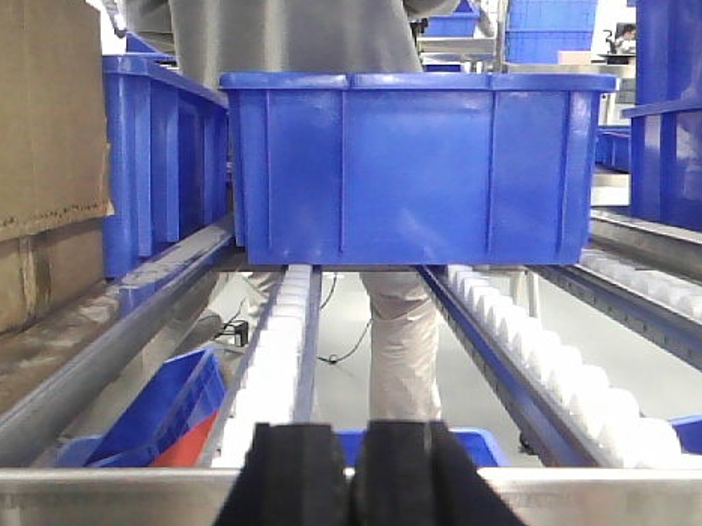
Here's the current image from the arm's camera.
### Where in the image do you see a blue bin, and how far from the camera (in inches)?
(418,160), 26.2 inches

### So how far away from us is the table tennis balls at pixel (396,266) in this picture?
not in frame

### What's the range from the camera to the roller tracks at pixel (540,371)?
15.6 inches

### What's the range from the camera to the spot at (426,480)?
3.9 inches

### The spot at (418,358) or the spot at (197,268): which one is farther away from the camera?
the spot at (418,358)

